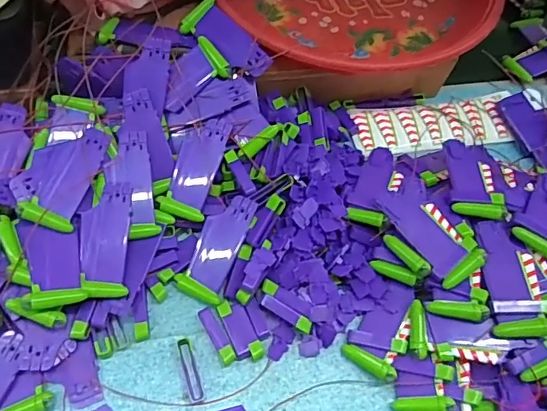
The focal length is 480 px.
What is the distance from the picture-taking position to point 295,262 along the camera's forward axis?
0.393m

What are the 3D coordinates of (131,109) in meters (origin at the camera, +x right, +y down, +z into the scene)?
(-0.121, -0.082, 0.402)

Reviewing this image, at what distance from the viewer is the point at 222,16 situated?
43.0cm

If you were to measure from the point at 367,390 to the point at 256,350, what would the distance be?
0.301ft

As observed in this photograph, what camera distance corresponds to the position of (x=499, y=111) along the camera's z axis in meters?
0.510

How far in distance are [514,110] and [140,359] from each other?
1.423 feet

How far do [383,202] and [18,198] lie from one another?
292 millimetres

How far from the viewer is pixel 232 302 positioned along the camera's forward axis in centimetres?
39.4

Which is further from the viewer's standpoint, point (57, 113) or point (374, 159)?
point (374, 159)

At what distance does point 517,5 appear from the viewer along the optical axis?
613mm

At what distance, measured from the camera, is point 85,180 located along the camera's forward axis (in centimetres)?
38.4

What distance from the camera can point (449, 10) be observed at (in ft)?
1.662

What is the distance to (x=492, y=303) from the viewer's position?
37.8 centimetres

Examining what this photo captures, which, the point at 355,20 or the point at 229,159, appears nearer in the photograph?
the point at 229,159

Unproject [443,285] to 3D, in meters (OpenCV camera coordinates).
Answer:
(0.131, 0.061, 0.387)

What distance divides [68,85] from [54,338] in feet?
0.662

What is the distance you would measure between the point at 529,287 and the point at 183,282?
0.877ft

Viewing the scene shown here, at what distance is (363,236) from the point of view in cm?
42.0

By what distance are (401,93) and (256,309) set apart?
0.279 m

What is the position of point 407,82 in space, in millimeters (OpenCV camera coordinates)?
(141, -129, 506)

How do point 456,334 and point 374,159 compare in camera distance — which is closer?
point 456,334
